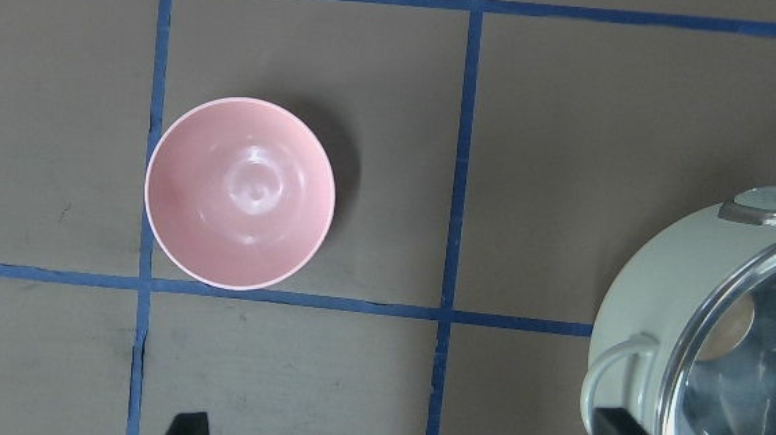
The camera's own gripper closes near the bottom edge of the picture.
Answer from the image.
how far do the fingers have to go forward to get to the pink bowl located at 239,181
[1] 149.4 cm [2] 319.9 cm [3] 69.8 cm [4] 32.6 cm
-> [4]
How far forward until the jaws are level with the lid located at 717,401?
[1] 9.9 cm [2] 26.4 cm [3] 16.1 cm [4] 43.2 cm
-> [2]
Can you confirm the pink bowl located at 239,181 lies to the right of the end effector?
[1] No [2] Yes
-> [1]
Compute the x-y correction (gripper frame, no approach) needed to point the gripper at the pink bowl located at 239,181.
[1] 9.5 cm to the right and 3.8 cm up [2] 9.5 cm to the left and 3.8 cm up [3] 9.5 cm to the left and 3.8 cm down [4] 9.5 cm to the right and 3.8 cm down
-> [2]
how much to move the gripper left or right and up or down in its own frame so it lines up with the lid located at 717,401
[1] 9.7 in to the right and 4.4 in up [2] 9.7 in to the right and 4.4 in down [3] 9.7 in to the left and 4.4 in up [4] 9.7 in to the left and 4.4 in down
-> [2]
